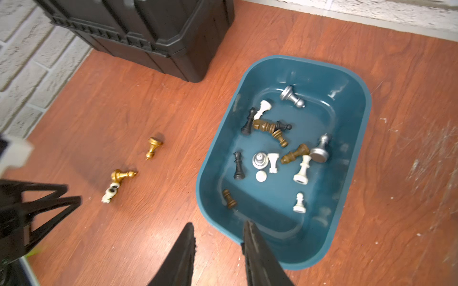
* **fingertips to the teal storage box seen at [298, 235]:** right: 103 millimetres, down: 120 millimetres and forward: 82 millimetres
